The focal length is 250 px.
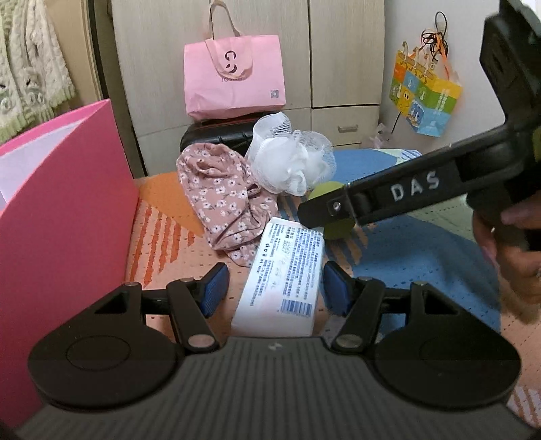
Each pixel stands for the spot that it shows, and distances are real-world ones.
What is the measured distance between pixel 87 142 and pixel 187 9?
0.800m

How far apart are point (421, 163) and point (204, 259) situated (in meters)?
0.154

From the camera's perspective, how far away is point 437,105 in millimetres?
572

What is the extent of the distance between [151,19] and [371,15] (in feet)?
2.710

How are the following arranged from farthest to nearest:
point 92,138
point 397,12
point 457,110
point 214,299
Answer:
point 397,12 > point 457,110 > point 92,138 > point 214,299

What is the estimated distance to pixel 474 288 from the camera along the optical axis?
0.137 m

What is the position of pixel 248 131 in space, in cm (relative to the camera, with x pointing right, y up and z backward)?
(-7.5, 23.5, -73.5)

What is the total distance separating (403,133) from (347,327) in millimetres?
1037

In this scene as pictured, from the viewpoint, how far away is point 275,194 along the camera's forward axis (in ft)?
0.634

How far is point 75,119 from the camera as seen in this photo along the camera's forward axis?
0.571 ft

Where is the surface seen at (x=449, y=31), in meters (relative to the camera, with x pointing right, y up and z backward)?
(0.543, 0.548, -0.481)

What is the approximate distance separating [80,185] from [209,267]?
105mm

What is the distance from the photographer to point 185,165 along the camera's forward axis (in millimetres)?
184

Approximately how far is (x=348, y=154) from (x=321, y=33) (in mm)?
751

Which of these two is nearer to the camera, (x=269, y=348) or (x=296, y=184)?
(x=269, y=348)

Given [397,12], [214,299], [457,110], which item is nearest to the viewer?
[214,299]

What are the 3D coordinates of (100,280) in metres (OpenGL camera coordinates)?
(-0.104, -0.043, -0.122)

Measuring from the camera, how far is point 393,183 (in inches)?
3.71

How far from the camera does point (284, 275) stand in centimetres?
13.9

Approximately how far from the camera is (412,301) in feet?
0.250

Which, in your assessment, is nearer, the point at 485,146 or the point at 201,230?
the point at 485,146

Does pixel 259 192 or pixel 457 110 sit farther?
pixel 457 110

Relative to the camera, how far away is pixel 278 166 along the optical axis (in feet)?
0.588
